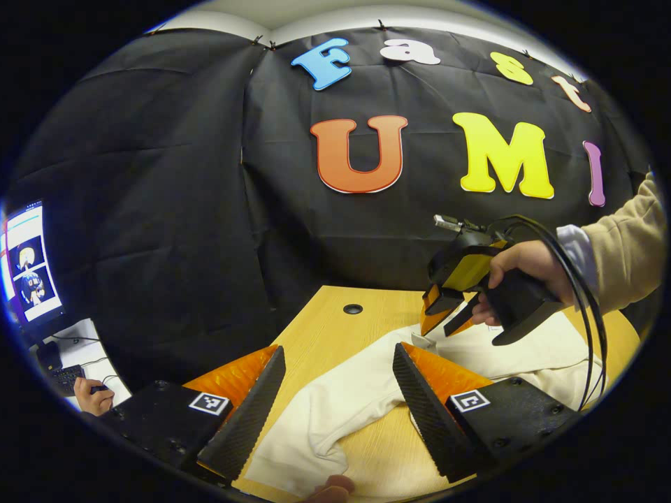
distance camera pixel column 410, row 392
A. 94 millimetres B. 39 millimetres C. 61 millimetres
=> A
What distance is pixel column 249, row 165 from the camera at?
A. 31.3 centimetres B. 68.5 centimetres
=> B
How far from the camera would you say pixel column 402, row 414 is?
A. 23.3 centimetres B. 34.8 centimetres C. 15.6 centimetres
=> A
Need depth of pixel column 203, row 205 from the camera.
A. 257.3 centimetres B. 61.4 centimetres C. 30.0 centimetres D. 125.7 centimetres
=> B
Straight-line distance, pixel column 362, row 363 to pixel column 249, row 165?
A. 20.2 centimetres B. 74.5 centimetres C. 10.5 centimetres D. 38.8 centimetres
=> B
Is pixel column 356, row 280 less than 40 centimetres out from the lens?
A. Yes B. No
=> B
